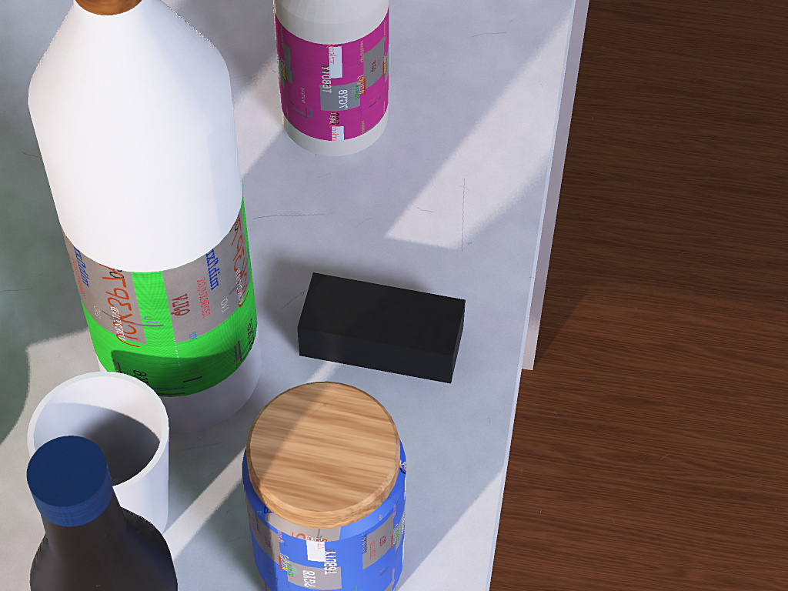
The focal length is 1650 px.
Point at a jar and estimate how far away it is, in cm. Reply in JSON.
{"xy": [325, 491], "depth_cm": 73.6}
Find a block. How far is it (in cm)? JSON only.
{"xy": [381, 327], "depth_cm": 89.5}
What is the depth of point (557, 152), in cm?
144.3
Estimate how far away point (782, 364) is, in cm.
175.7
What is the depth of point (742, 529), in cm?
165.0
